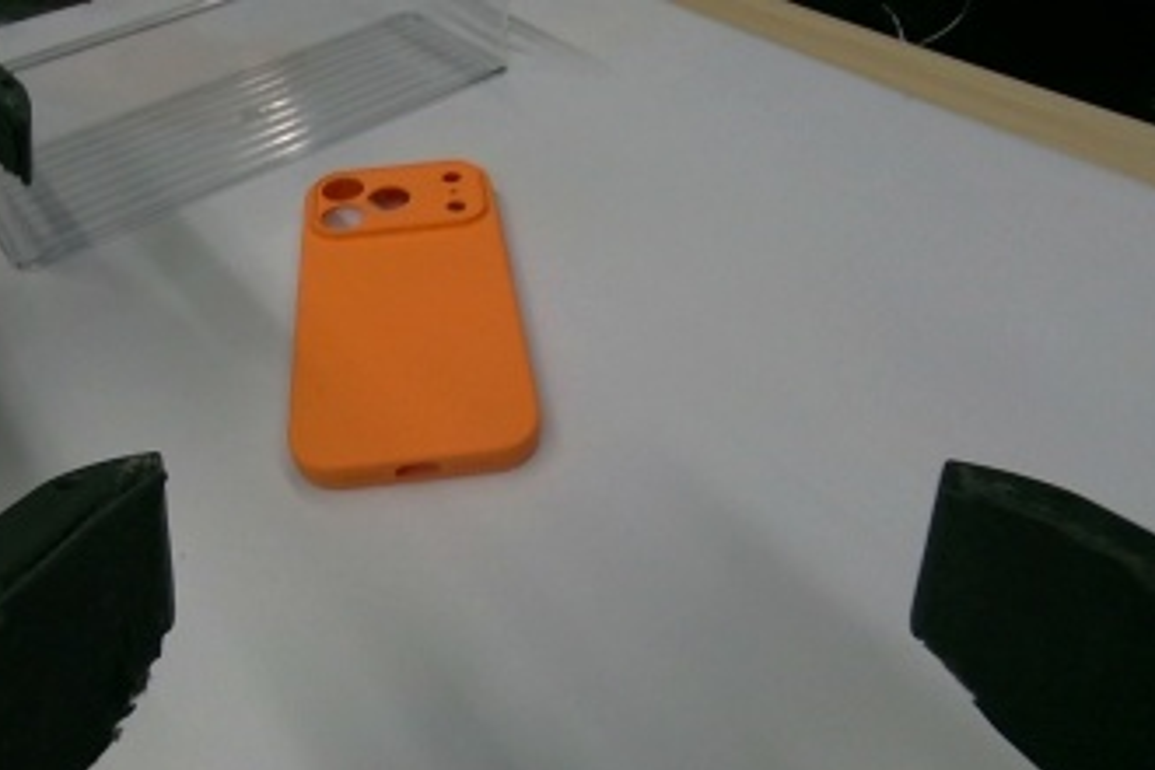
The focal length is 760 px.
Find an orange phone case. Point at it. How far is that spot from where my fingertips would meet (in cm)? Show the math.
Where the fingertips would meet: pixel (526, 464), depth ≈ 11.2 cm
Orange phone case: pixel (411, 369), depth ≈ 24.1 cm
Forward = object depth - fingertip depth = 24.1 - 11.2 = 12.9 cm
Right of the fingertips ≈ -2.6 cm
Down from the fingertips ≈ -2.2 cm
Straight-line distance = √(forward² + right² + down²) = √(12.9² + (-2.6)² + (-2.2)²) = 13.3 cm
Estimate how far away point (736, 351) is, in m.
0.252
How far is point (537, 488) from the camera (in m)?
0.222
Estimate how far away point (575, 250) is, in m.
0.292
